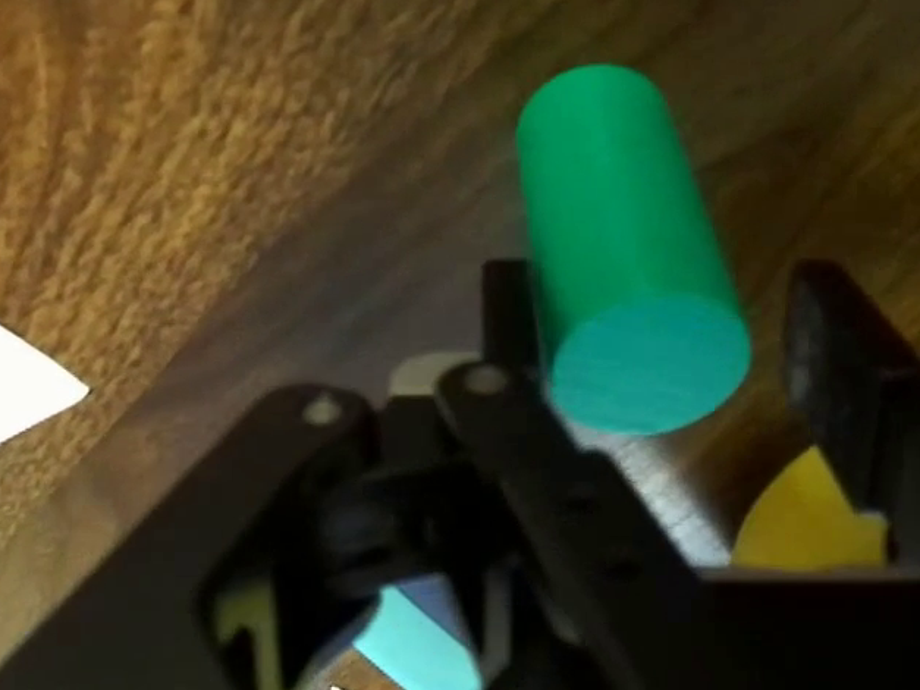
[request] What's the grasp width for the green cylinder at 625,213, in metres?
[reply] 0.026 m.
